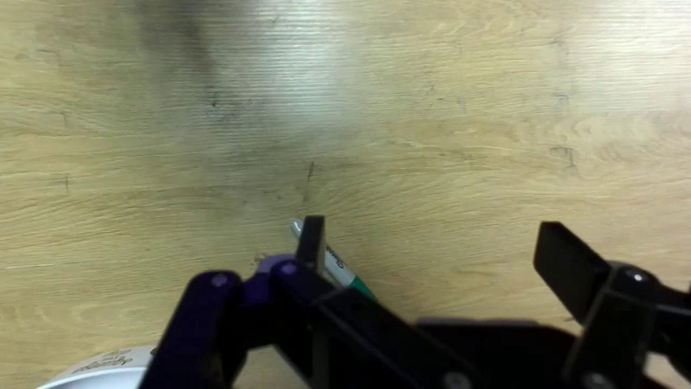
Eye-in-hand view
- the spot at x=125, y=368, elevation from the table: 6 centimetres
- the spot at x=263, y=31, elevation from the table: 0 centimetres
